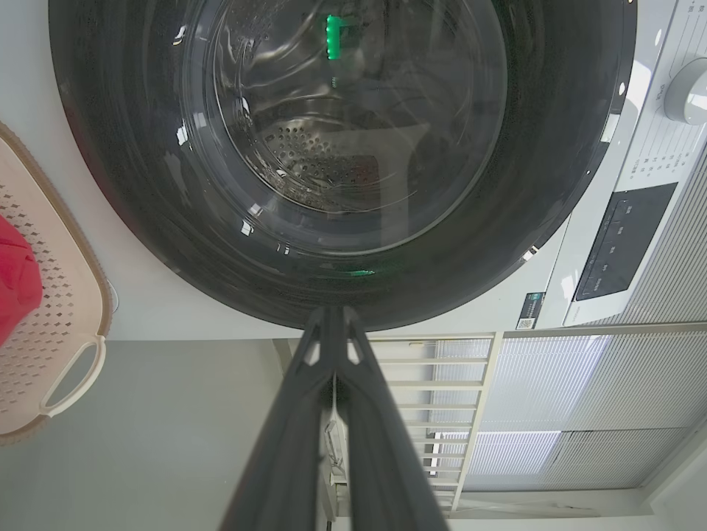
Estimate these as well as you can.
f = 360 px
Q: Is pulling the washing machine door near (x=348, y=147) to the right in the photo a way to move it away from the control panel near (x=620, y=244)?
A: No.
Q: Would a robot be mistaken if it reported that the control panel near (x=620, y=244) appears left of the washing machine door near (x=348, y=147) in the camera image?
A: Yes.
